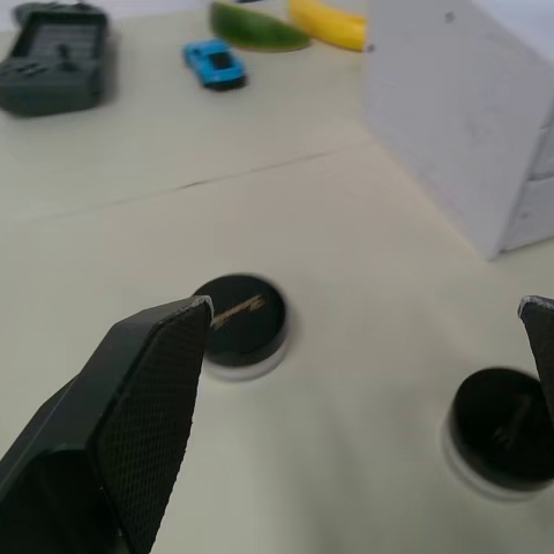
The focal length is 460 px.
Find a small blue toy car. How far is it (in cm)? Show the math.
Pixel: (221, 69)
Endpoints: (198, 78), (231, 52)
Size in the image = √((231 - 198)² + (78 - 52)²) = 42 px
Physical size ≈ 4.4 cm
Distance from the camera = focal length × physical size / size in the image = 460 × 4.4 / 42 = 48.2 cm
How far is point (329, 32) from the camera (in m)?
0.521
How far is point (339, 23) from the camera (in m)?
0.513
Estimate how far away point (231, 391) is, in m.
0.230
